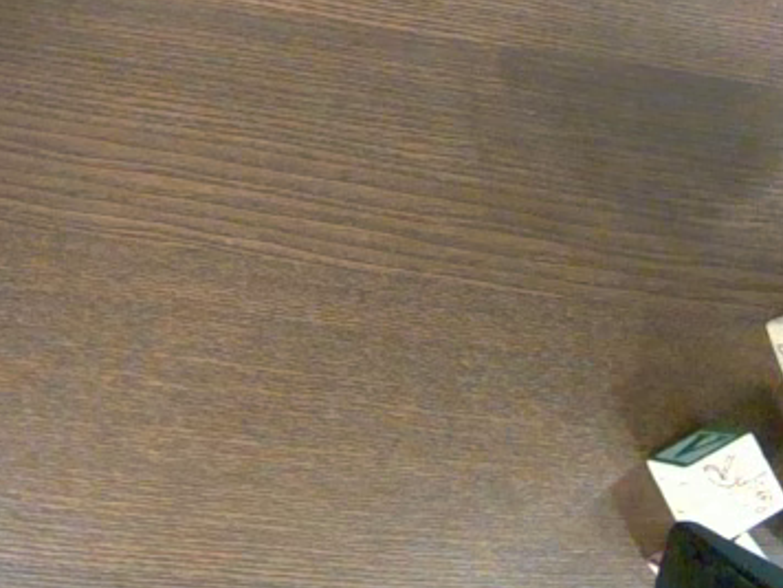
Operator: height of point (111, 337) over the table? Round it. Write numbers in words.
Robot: Zero centimetres.
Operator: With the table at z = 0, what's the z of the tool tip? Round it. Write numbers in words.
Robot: Nineteen centimetres.
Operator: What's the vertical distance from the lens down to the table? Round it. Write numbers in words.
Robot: Twenty-nine centimetres.
